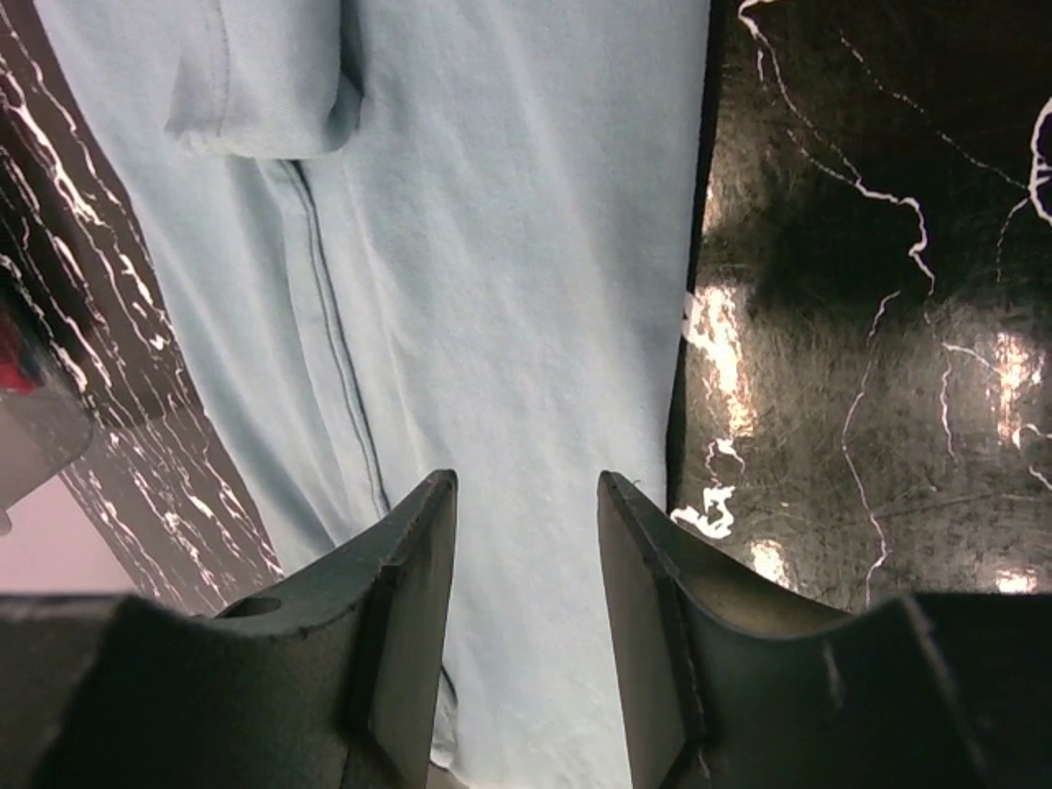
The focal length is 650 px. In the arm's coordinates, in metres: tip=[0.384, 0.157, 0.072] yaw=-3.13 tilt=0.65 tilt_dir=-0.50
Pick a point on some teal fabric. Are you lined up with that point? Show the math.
Teal fabric: pixel (415, 209)
Where the gripper would land if it went straight down: (632, 380)
Offset right in the image ≈ -0.075 m
Offset up in the image ≈ 0.040 m
Image right, in the arm's axes = (cos(yaw), sin(yaw)) = (cos(-3.13), sin(-3.13)) = (-1.000, -0.012)
Image up, in the arm's axes = (-sin(yaw), cos(yaw)) = (0.012, -1.000)
Move = offset right * image right + offset up * image up = -0.075 * (-1.000, -0.012) + 0.040 * (0.012, -1.000) = (0.075, -0.039) m
New position = tip + move = (0.384, 0.157) + (0.075, -0.039) = (0.459, 0.118) m
Distance to move = sqrt(0.075^2 + (-0.039)^2) = 0.085 m
Lined up (within 0.02 m)? 0.085 >= 0.02, so no
